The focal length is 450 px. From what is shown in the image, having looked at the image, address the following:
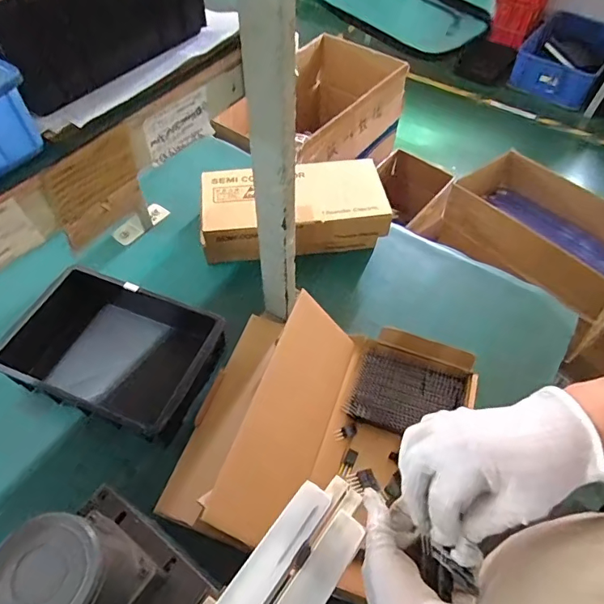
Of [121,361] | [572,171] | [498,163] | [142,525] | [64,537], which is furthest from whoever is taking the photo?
[572,171]

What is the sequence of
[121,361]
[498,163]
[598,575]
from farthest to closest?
[498,163]
[121,361]
[598,575]

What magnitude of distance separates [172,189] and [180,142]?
579 millimetres

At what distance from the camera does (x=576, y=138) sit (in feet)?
7.662

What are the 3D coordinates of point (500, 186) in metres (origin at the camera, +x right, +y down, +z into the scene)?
(0.566, -0.328, 1.287)

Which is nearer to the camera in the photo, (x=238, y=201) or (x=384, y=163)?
(x=238, y=201)

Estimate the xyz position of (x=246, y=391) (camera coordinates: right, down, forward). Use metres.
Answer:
(-0.088, 0.142, 0.716)

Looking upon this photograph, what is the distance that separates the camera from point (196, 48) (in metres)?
0.422

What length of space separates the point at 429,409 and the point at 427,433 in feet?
1.094

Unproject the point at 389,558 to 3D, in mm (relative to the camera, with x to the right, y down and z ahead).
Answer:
(68, 198, 350)

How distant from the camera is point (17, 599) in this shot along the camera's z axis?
29.2cm

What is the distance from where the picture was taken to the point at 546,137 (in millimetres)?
2411

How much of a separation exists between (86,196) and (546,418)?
1.321 feet

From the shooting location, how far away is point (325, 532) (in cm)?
31.6

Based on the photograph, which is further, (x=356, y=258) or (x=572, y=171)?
(x=572, y=171)

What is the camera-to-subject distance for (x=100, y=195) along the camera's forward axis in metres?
0.395

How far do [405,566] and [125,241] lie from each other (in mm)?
771

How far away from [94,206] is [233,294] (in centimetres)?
47.1

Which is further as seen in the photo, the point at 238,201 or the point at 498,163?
the point at 498,163

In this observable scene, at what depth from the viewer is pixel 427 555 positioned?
359mm

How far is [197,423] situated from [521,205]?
1.102 meters

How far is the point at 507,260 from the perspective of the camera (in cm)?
123.9

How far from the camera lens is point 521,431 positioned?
0.327 metres
